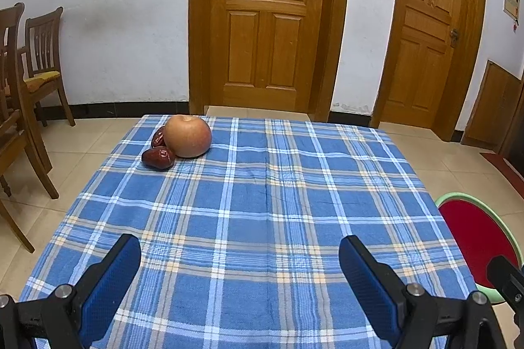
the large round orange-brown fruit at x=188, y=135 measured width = 3.0 in
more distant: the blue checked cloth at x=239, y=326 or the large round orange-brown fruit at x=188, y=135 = The large round orange-brown fruit
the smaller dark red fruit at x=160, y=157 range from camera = 14.3 in
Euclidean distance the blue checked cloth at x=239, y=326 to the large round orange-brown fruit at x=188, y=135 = 10.7 in
